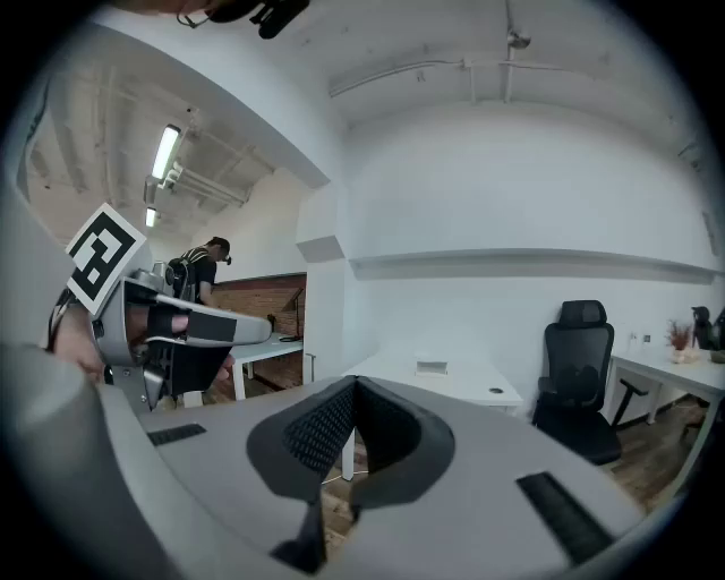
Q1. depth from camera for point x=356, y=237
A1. From the lens, point x=356, y=237 is about 130 centimetres away.

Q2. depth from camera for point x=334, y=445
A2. From the lens, point x=334, y=445 is about 8 centimetres away.

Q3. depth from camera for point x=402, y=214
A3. From the lens, point x=402, y=214 is about 116 centimetres away.

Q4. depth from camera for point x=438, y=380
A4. From the lens, point x=438, y=380 is about 72 centimetres away.

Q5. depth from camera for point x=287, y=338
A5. From the lens, point x=287, y=338 is about 153 centimetres away.

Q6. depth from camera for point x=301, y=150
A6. From the lens, point x=301, y=150 is about 97 centimetres away.

